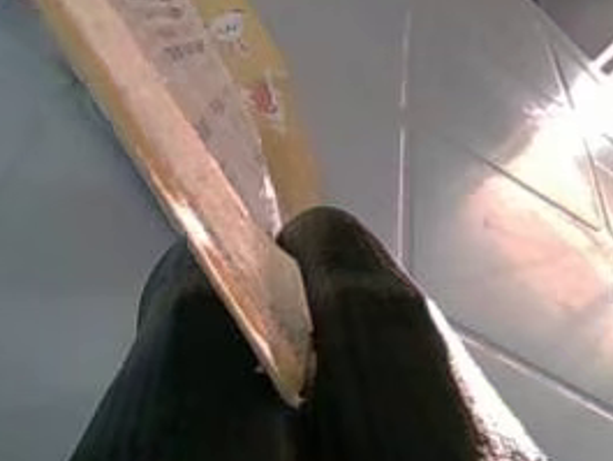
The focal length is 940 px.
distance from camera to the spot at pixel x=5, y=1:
21.0 centimeters
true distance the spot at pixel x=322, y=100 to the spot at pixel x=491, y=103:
13.5 centimeters
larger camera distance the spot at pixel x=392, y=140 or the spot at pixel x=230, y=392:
the spot at pixel x=392, y=140
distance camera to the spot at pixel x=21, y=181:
17.5 centimeters
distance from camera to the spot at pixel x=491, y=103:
41.9 centimeters
